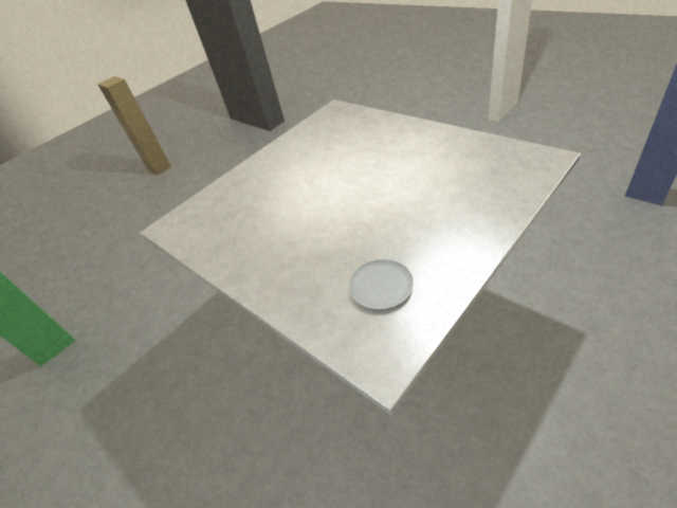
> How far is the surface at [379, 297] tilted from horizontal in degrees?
Approximately 0 degrees.
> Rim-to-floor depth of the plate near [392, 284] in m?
Approximately 0.011 metres.
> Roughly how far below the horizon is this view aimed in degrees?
Approximately 44 degrees.
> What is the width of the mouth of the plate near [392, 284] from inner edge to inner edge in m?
Approximately 0.179 metres.
